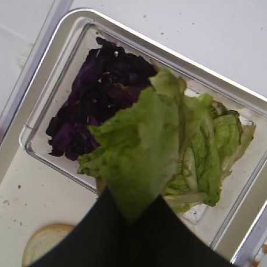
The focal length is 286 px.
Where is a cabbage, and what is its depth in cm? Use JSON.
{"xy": [95, 97], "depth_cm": 27.8}
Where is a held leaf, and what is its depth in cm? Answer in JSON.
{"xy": [142, 147], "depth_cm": 9.2}
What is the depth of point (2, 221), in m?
0.322
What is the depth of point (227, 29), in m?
0.285
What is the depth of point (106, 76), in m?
0.275
